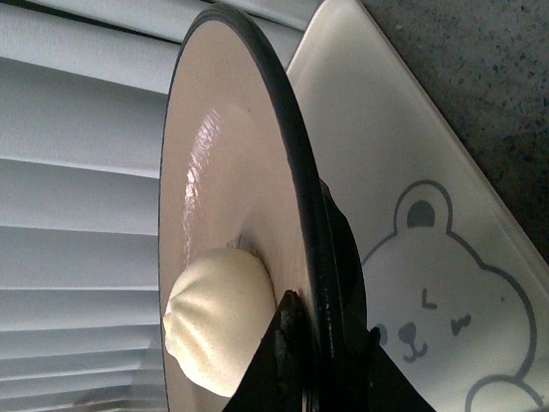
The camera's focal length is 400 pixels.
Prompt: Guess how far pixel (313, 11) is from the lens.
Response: 312 millimetres.

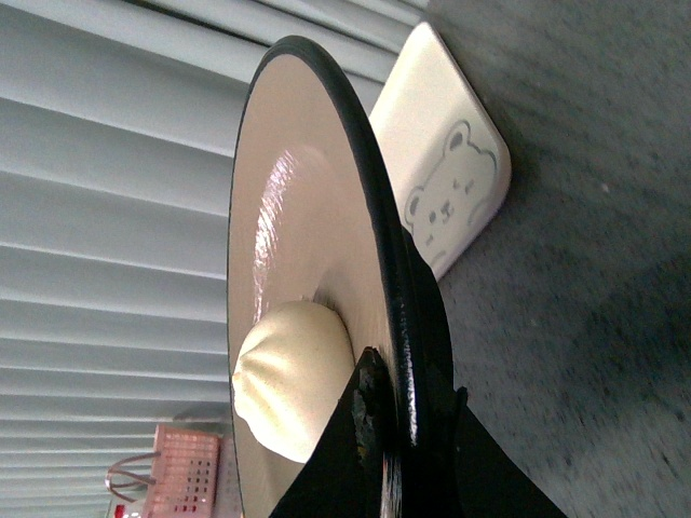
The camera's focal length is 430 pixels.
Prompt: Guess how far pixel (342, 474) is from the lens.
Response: 62 millimetres.

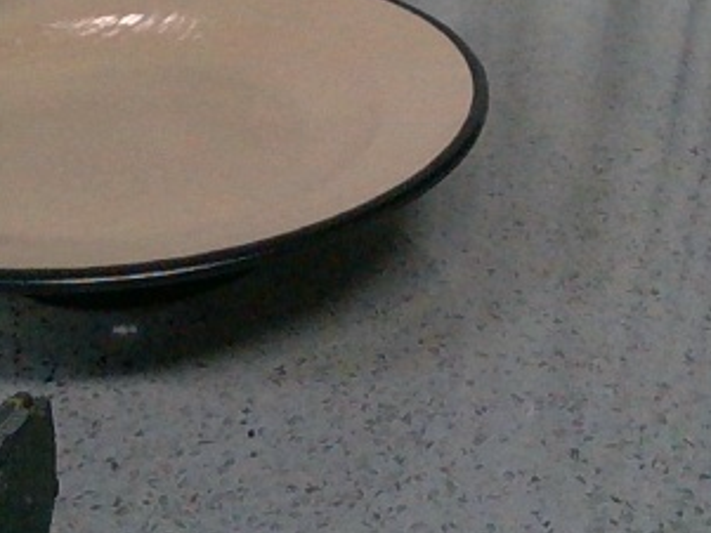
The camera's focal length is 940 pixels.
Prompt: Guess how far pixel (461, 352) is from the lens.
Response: 251 millimetres.

